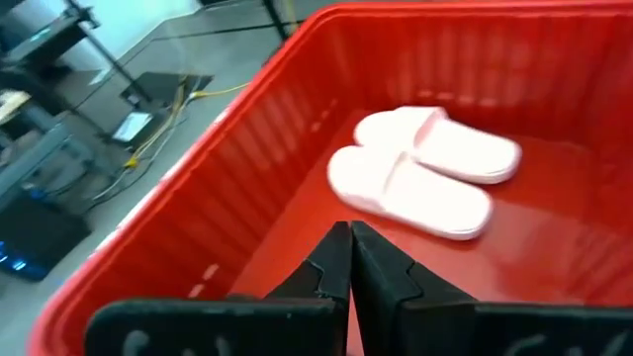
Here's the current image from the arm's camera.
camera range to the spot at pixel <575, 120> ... 0.43 metres
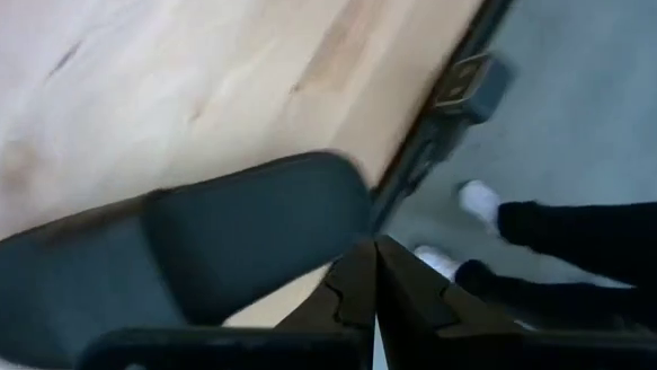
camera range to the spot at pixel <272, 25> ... 0.27 metres
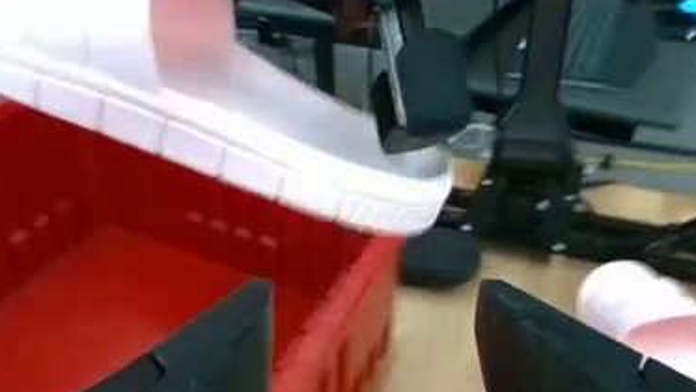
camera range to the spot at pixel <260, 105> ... 0.25 metres
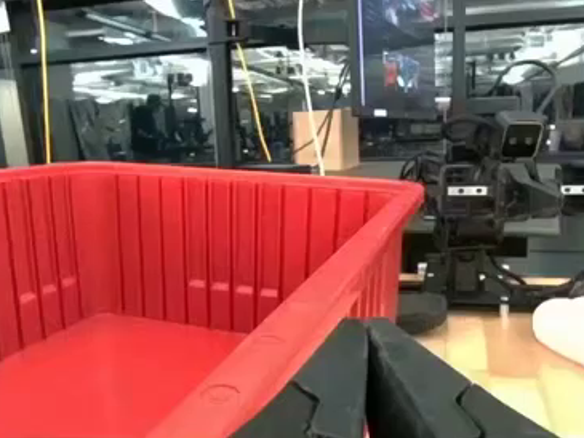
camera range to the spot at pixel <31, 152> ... 4.92 metres
